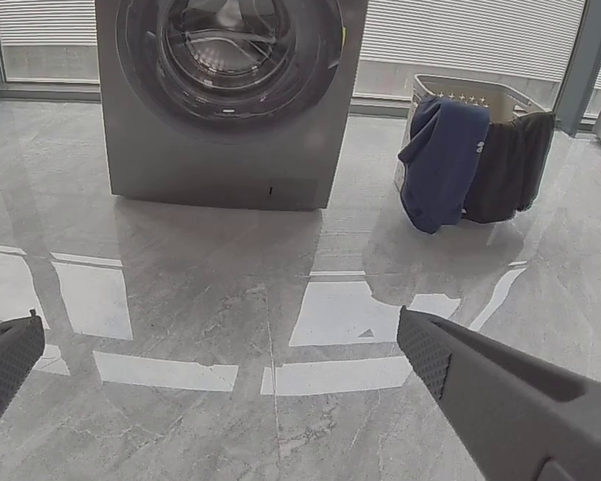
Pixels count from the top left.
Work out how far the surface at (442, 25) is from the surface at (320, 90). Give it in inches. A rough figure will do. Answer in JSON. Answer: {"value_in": 44}
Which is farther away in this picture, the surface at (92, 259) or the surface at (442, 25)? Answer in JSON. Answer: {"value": "surface at (442, 25)"}
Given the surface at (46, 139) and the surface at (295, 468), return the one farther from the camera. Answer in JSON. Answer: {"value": "surface at (46, 139)"}
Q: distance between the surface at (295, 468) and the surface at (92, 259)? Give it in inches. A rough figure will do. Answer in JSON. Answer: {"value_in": 23}
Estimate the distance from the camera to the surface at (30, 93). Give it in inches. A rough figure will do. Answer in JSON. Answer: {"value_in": 51}
